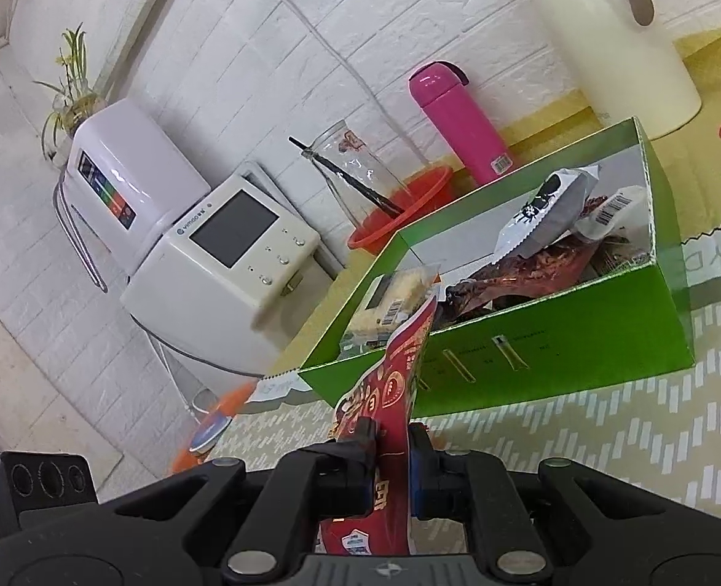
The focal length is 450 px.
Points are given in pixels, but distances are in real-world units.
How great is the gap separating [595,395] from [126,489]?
1092 mm

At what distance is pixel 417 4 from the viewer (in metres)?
0.543

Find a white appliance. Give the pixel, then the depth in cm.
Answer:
(229, 250), 78.0 cm

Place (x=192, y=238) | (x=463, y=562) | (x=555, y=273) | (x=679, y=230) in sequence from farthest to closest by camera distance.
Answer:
1. (x=192, y=238)
2. (x=679, y=230)
3. (x=555, y=273)
4. (x=463, y=562)

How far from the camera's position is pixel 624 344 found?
196mm

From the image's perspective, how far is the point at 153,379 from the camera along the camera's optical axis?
3.585 ft

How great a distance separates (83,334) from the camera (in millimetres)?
1001

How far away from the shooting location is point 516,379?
24.7cm

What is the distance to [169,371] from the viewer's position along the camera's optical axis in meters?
1.111

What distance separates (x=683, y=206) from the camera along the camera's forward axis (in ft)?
0.928

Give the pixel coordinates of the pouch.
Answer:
[401,361]

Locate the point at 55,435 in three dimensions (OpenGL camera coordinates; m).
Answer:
(-0.731, -0.323, -0.875)

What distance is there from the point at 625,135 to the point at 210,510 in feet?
1.230

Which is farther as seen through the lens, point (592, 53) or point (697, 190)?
point (592, 53)

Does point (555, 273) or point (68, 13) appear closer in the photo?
point (555, 273)

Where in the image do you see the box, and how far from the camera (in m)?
(573,336), 0.208 m

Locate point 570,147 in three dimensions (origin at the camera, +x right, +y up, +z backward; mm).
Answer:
(173, 124, -341)

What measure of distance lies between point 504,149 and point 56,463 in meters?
0.581

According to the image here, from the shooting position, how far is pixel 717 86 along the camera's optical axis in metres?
0.376

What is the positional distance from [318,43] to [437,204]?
0.331 metres
